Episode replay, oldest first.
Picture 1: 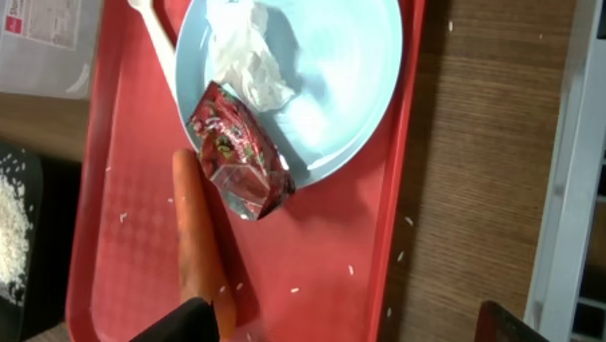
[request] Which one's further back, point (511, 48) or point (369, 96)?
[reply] point (369, 96)
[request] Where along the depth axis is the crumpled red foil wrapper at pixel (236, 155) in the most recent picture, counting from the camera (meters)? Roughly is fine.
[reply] 0.30
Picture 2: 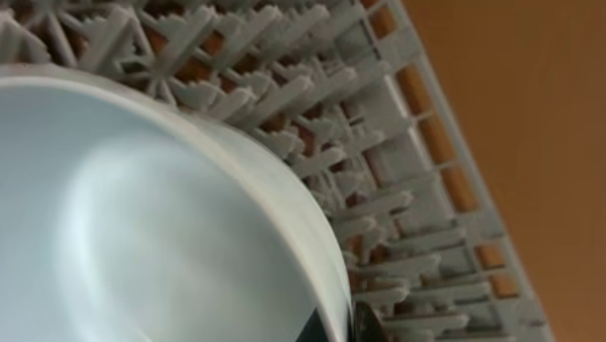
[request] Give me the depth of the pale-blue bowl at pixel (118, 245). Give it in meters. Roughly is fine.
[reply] 0.15
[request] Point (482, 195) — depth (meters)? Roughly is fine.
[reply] 0.41
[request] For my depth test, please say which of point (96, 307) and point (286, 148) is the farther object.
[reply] point (286, 148)
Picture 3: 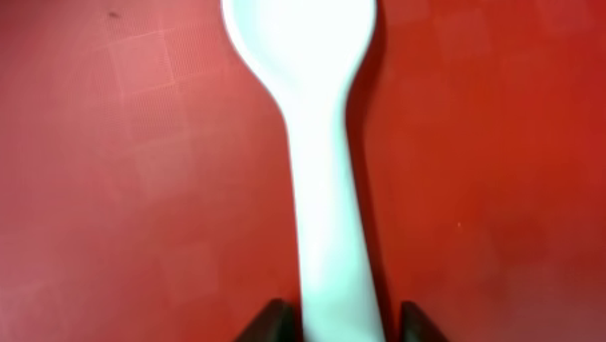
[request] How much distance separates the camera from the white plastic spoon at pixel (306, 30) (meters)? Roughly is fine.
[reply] 0.09
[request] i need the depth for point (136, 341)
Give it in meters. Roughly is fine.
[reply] 0.10
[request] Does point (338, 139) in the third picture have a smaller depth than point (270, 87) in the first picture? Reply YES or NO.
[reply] YES.
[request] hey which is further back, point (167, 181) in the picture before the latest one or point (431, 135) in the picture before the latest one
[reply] point (431, 135) in the picture before the latest one
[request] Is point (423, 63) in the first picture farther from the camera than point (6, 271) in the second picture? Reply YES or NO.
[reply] YES.
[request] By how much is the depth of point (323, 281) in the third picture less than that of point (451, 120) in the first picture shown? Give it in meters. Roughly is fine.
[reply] 0.17
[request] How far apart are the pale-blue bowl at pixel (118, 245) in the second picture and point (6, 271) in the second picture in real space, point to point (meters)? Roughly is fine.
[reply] 0.03
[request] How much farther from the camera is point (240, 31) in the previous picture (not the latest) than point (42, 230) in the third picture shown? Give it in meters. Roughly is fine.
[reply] 0.22
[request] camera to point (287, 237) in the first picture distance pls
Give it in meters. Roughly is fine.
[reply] 0.31
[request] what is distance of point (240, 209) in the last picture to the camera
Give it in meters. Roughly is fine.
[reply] 0.10
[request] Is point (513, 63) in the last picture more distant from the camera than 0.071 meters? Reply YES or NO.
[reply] YES.
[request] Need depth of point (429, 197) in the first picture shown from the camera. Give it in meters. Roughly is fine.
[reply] 0.26
